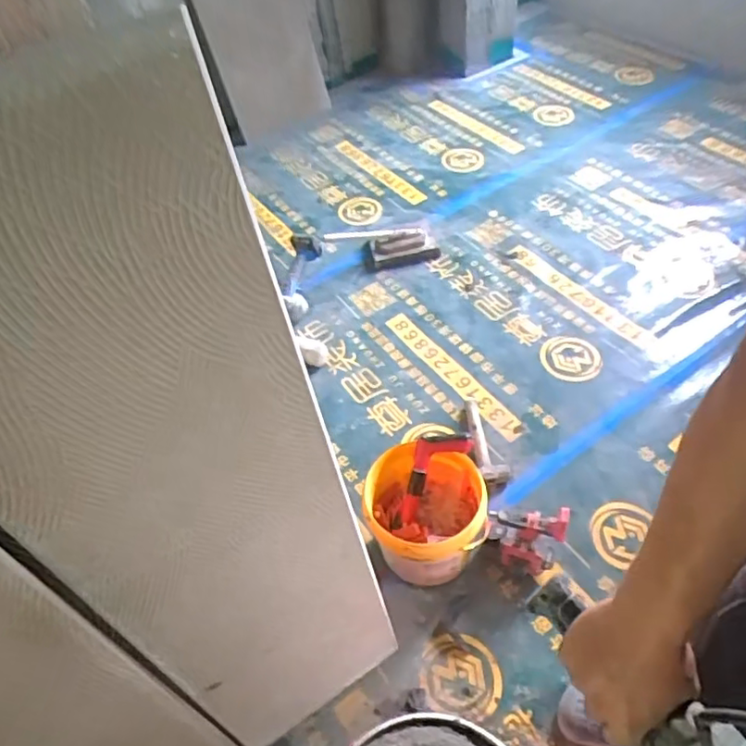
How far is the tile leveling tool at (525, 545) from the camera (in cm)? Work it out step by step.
Edge pixels: (490, 537), (565, 537)
Real size parallel to the image plane ~ 15.7 cm
Size in the image = 565 - 490 = 75 px
Focal length ~ 610 px
Distance = focal length * real size / size in the image = 610 * 15.7 / 75 = 127.7 cm
